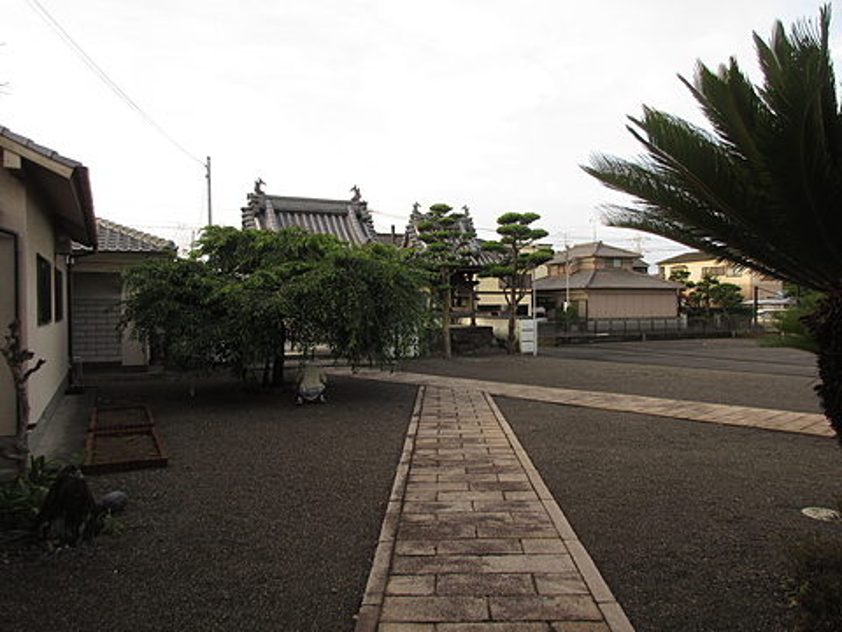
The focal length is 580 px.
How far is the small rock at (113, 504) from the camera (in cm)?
467.6
